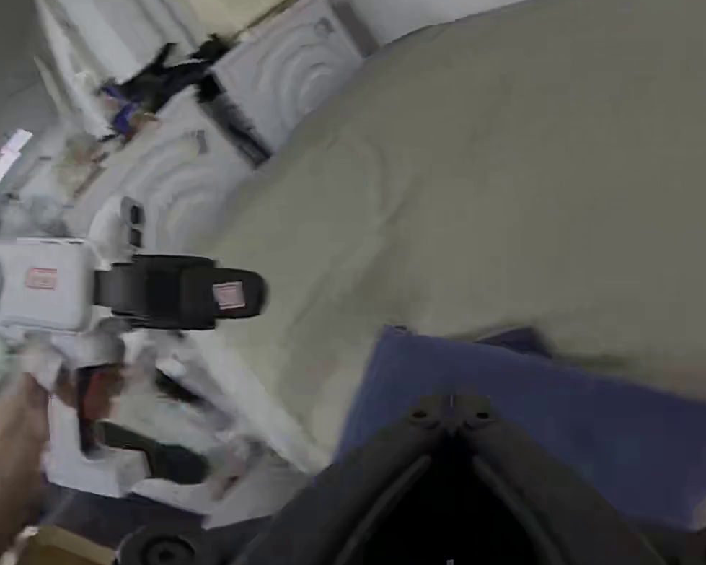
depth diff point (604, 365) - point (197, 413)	-1376 mm
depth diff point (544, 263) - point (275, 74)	-978 mm
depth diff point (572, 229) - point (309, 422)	-99 mm
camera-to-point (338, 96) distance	1187 mm
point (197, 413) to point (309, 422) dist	1399 mm
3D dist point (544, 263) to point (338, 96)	1061 mm
